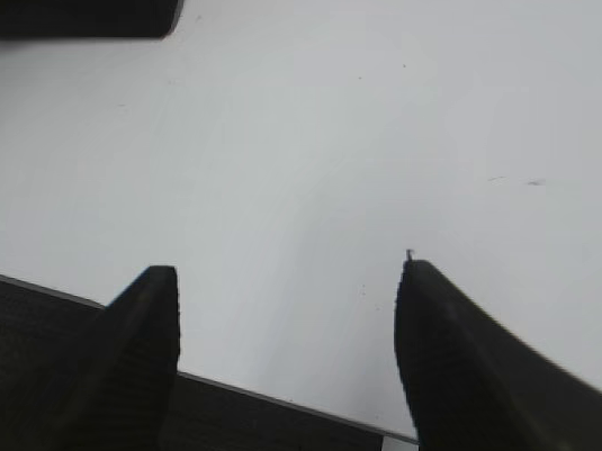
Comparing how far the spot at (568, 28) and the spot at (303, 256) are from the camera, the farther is the spot at (568, 28).
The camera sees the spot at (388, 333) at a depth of 337 mm.
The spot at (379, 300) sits 345 mm from the camera.
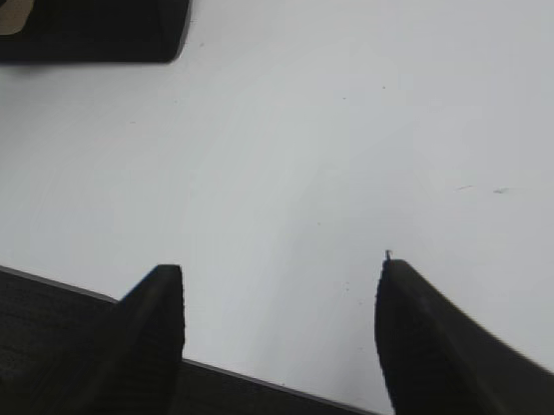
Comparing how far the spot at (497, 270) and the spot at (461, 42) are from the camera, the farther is the spot at (461, 42).
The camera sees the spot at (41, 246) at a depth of 353 mm.
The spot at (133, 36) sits 406 mm from the camera.
